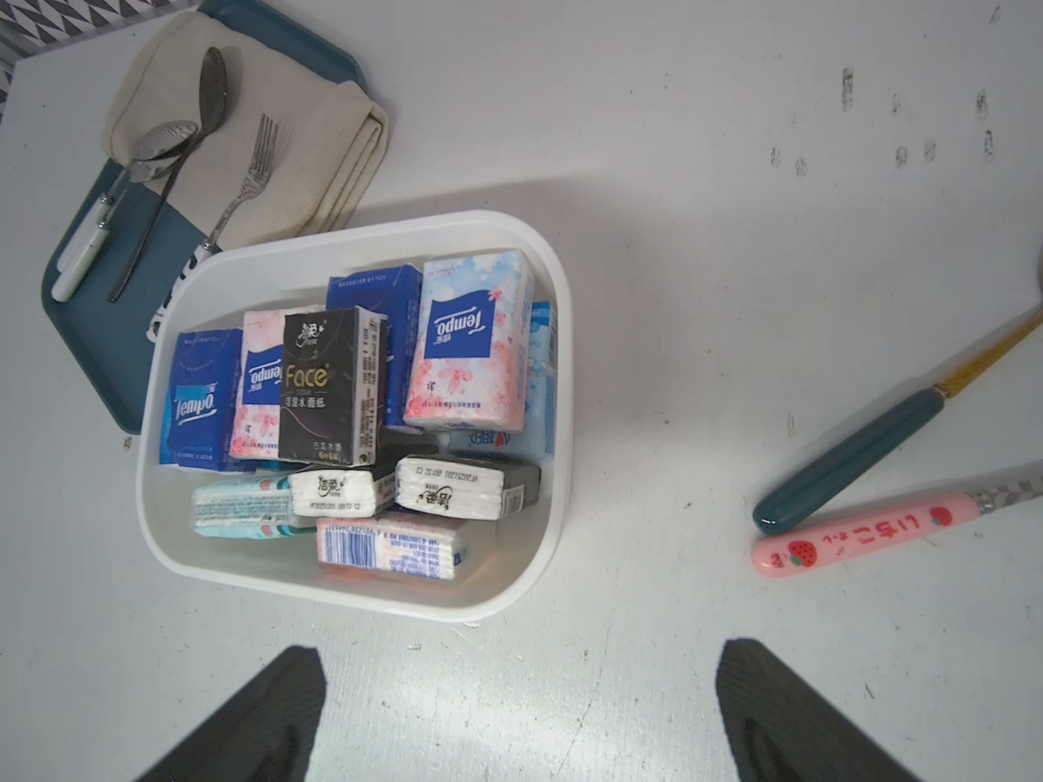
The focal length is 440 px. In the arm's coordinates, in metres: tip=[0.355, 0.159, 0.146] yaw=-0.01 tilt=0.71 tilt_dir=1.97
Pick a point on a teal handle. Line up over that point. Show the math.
Teal handle: at (849, 468)
Where the gripper would land: (581, 561)
Offset right in the image ≈ 0.115 m
Offset up in the image ≈ 0.043 m
Image right, in the arm's axes = (cos(yaw), sin(yaw)) = (cos(-0.01), sin(-0.01)) = (1.000, -0.010)
Image up, in the arm's axes = (-sin(yaw), cos(yaw)) = (0.010, 1.000)
Move = offset right * image right + offset up * image up = 0.115 * (1.000, -0.010) + 0.043 * (0.010, 1.000) = (0.115, 0.042) m
Target = tip + move = (0.355, 0.159) + (0.115, 0.042) = (0.470, 0.201) m
Length of the move = sqrt(0.115^2 + 0.042^2) = 0.122 m
Lined up before moving (within 0.02 m)? 0.122 >= 0.02, so no
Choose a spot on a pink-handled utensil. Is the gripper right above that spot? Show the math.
Pink-handled utensil: at (864, 535)
Where the gripper would land: (581, 561)
Offset right in the image ≈ 0.117 m
Offset up in the image ≈ 0.018 m
Image right, in the arm's axes = (cos(yaw), sin(yaw)) = (cos(-0.01), sin(-0.01)) = (1.000, -0.010)
Image up, in the arm's axes = (-sin(yaw), cos(yaw)) = (0.010, 1.000)
Move = offset right * image right + offset up * image up = 0.117 * (1.000, -0.010) + 0.018 * (0.010, 1.000) = (0.117, 0.017) m
Target = tip + move = (0.355, 0.159) + (0.117, 0.017) = (0.472, 0.176) m
Length of the move = sqrt(0.117^2 + 0.017^2) = 0.118 m
Lined up (within 0.02 m)? 0.118 >= 0.02, so no
